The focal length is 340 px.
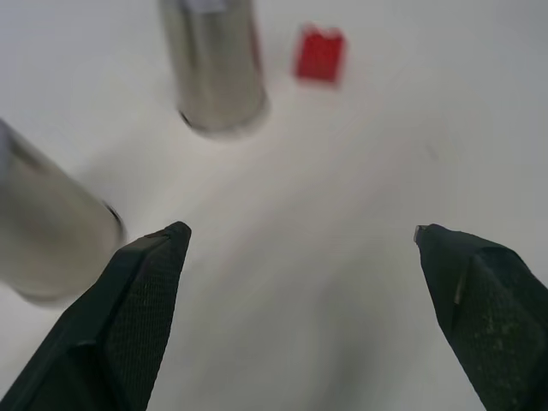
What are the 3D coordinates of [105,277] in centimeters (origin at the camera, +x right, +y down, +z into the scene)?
(-3.4, 1.4, 6.7)

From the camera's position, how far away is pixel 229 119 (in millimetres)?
218

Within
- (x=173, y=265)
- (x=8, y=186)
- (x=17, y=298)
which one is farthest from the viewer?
(x=17, y=298)

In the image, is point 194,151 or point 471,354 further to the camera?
point 194,151

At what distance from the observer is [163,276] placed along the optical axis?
8.1 cm

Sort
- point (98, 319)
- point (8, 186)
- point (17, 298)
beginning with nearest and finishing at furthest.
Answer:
point (98, 319), point (8, 186), point (17, 298)

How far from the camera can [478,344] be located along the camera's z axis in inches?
2.77

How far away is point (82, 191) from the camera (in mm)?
161

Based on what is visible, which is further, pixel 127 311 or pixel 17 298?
pixel 17 298

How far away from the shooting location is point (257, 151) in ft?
0.679

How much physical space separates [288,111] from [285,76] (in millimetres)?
30

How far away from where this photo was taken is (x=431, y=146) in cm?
20.5

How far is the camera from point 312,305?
15.0 centimetres

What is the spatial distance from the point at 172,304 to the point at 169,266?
11mm

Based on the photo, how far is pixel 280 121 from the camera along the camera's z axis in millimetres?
217

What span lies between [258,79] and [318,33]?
5.1 cm

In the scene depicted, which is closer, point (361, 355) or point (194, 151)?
point (361, 355)

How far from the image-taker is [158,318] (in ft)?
0.254

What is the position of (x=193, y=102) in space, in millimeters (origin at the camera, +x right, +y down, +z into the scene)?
(-51, -67, 214)

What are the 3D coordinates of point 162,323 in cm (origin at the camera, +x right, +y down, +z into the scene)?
(-2.6, 2.8, 7.9)

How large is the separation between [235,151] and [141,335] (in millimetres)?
151

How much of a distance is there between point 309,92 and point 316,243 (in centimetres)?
11.1
